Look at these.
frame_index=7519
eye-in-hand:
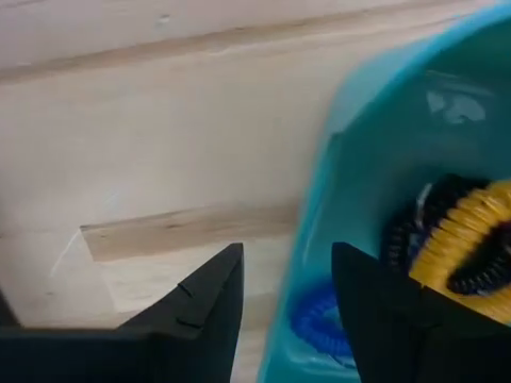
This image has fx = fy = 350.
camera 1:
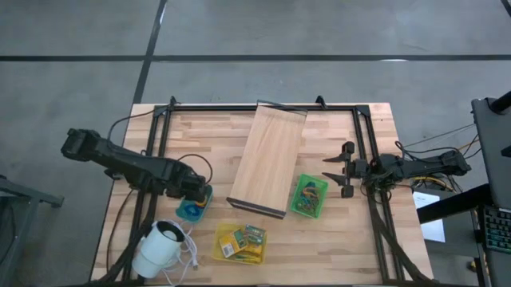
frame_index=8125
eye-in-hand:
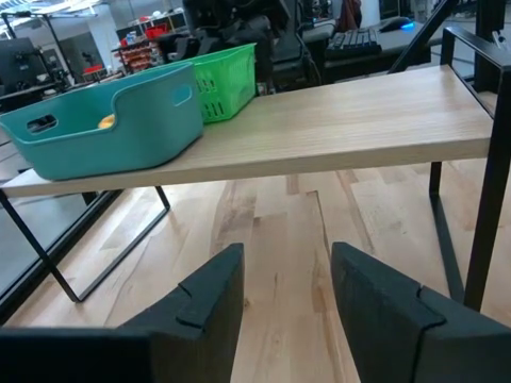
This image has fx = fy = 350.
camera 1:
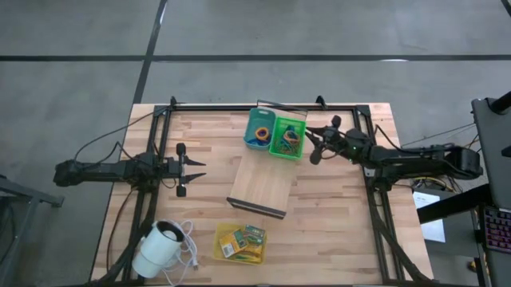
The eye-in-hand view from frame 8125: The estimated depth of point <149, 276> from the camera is 15.3 in.
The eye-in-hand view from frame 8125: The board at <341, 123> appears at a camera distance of 9.8 in.
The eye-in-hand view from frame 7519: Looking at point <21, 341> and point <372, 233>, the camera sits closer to point <21, 341>.
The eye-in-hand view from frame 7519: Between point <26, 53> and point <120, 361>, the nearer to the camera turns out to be point <120, 361>.
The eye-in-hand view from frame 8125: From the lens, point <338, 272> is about 3.8 in away.
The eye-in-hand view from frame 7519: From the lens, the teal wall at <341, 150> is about 4.3 in away.
